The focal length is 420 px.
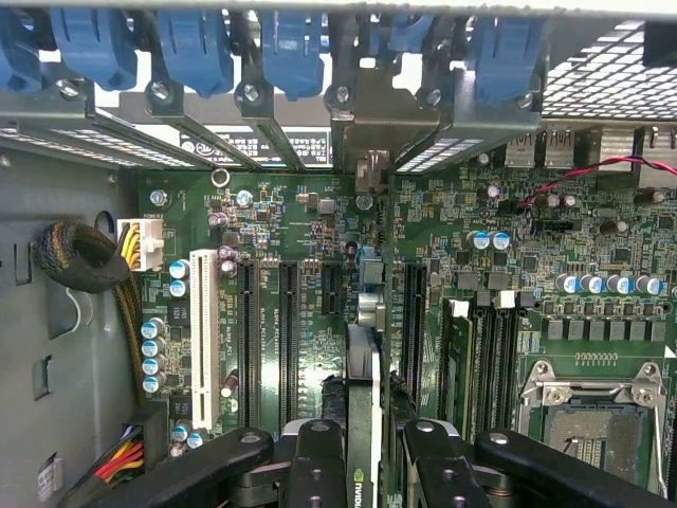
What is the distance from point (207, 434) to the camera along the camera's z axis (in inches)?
8.31

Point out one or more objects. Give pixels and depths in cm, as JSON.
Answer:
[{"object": "gpu", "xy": [363, 424], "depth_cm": 12.6}, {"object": "motherboard", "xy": [307, 265], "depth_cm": 20.5}]

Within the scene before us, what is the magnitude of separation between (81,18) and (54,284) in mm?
111

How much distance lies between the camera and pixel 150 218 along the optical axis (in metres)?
0.189

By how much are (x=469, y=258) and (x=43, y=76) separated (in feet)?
0.582

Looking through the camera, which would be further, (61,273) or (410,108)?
(61,273)

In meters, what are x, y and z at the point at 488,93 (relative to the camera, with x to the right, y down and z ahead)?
(0.032, -0.035, 0.087)

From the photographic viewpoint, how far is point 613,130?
0.171m

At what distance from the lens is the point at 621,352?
0.210m

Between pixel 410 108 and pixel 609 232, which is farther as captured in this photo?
pixel 609 232

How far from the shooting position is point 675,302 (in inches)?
8.19

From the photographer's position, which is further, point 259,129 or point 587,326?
point 587,326

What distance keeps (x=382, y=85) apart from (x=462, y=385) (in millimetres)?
157

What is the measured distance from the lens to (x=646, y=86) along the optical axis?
0.124 meters

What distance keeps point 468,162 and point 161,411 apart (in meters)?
0.191

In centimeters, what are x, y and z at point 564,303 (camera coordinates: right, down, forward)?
(11.4, 2.2, 20.7)

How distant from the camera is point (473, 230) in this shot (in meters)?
0.204

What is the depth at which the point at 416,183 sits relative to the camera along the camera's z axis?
0.202m
